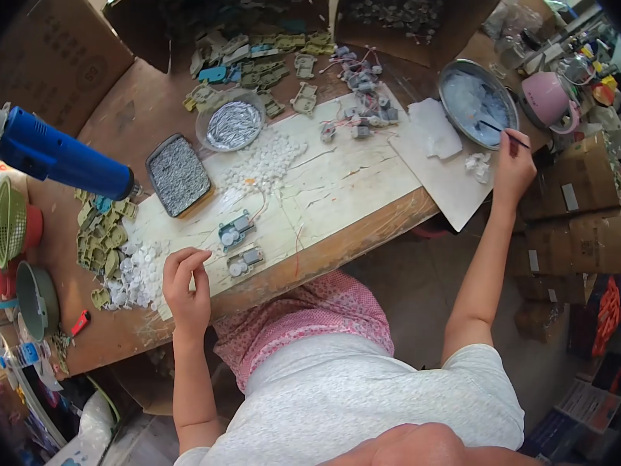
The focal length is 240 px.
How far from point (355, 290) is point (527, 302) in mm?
1504

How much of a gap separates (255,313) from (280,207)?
253 millimetres

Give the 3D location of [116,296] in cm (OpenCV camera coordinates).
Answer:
(-36.5, 11.9, 32.8)

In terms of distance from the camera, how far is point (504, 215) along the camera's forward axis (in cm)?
26.8

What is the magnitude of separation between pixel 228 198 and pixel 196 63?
0.945 ft

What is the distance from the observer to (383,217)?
0.372m

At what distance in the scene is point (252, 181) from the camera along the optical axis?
0.359 meters

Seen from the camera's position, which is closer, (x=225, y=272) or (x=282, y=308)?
(x=225, y=272)

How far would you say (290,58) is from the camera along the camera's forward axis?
367 mm

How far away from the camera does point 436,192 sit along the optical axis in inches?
14.81

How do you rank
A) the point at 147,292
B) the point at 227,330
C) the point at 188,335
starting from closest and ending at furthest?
the point at 188,335, the point at 147,292, the point at 227,330

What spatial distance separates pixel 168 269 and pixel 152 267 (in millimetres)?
115

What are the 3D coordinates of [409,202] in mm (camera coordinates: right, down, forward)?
(165, -52, 376)

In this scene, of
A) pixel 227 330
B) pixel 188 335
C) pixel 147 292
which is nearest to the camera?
pixel 188 335

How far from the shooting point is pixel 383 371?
0.219 metres

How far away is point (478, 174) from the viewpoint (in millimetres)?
366

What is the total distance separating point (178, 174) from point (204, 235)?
0.114 metres

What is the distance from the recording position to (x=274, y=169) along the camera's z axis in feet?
1.183

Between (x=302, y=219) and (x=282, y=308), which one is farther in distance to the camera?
(x=282, y=308)

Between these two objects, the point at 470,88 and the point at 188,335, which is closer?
the point at 188,335

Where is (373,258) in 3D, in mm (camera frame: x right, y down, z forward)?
(285, 113, 1056)

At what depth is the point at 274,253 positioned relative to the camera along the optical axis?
0.360 meters

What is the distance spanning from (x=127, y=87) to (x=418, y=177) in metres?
0.653
